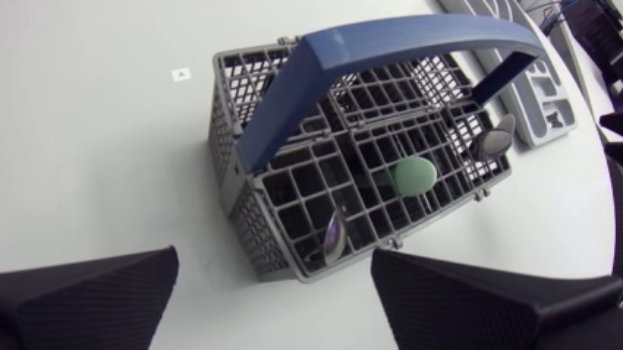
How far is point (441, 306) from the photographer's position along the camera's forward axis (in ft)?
0.236

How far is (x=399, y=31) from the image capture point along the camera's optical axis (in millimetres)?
113

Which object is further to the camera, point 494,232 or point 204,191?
point 494,232

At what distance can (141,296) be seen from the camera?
76 mm

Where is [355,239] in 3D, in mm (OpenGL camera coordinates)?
(26, -37, -187)

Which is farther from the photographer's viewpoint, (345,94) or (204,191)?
(204,191)

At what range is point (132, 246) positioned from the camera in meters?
0.243

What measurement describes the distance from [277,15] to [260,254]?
0.996 feet

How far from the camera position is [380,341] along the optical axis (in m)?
0.289

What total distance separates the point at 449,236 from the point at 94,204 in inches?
14.50

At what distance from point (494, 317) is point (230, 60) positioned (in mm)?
196

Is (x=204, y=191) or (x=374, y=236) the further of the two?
(x=204, y=191)

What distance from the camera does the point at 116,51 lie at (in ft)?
0.966

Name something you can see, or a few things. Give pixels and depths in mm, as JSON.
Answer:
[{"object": "basket", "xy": [258, 198], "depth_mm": 172}]

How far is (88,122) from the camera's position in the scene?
0.857ft

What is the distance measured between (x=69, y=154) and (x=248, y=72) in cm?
19.3

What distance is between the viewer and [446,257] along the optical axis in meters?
0.347

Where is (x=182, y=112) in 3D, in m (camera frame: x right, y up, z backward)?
(-0.124, 0.061, -0.299)
